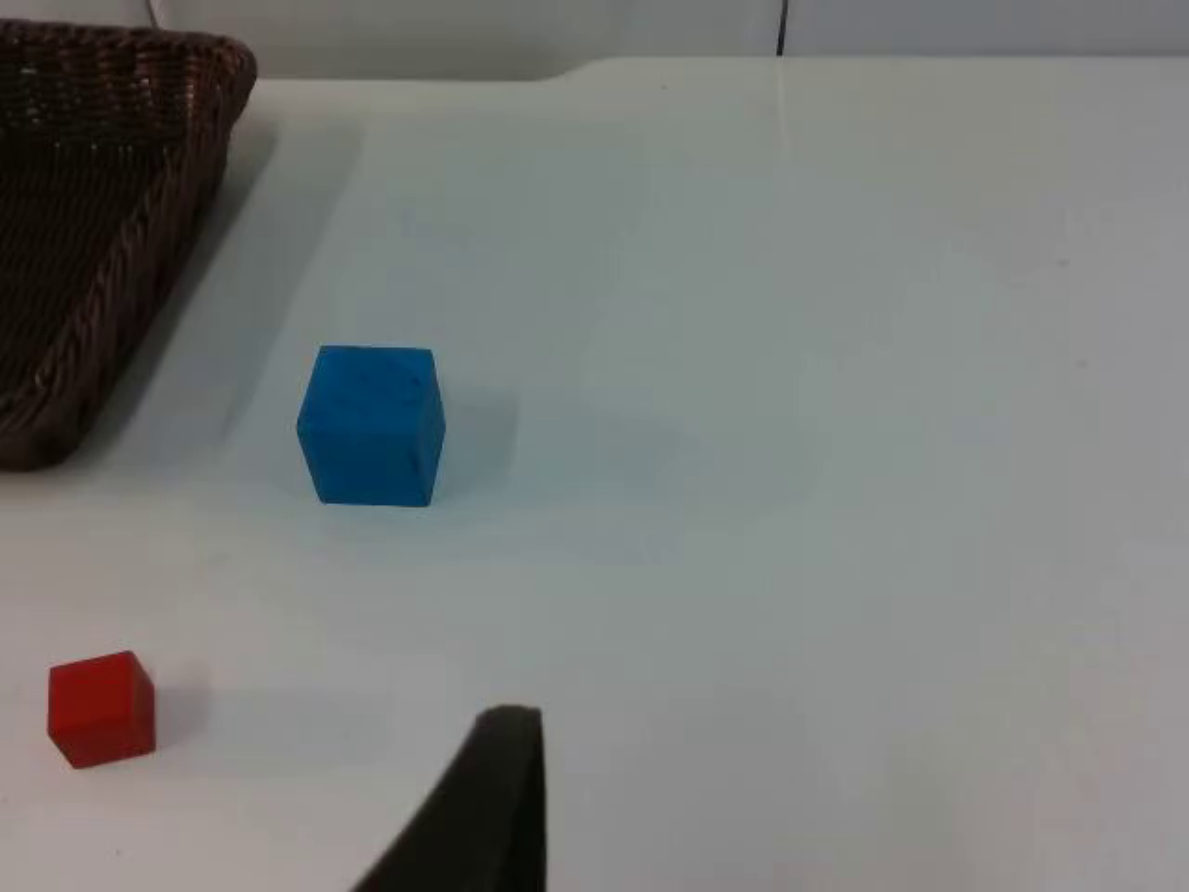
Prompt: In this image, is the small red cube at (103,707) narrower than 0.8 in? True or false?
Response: false

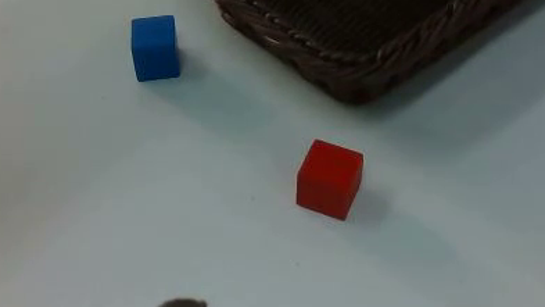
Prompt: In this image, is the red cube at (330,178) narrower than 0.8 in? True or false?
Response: false

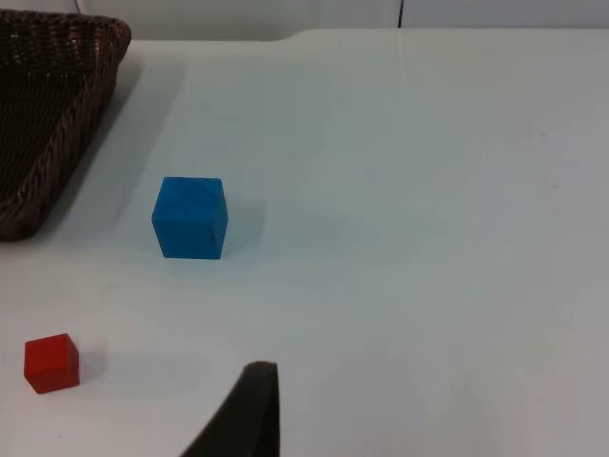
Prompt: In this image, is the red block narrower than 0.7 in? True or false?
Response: false

